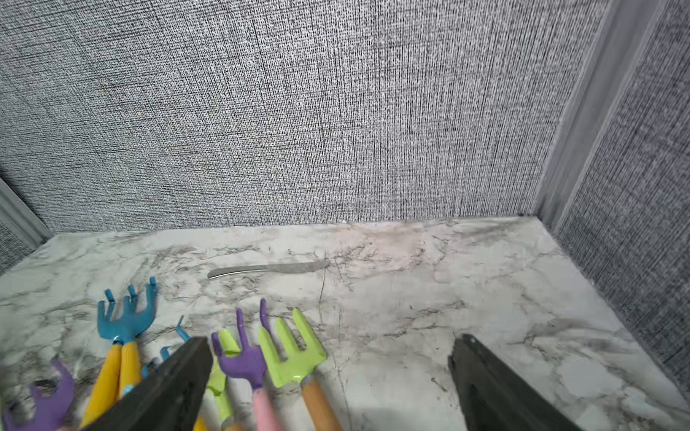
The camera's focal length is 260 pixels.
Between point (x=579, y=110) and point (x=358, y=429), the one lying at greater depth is point (x=579, y=110).
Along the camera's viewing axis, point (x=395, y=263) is 450 mm out.
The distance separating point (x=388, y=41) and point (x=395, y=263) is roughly 329 mm.
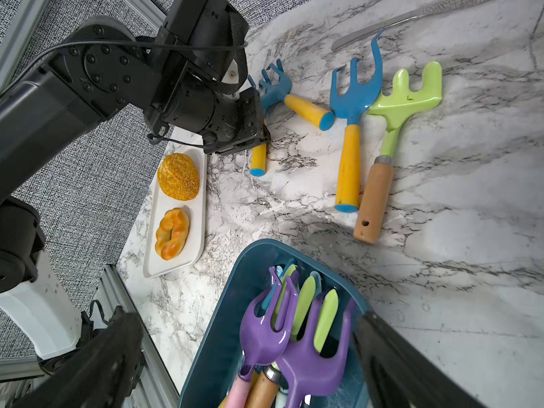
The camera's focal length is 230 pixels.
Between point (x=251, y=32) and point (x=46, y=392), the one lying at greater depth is point (x=251, y=32).
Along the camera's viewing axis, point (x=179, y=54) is 200 mm out.
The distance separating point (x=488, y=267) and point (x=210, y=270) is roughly 351 mm.
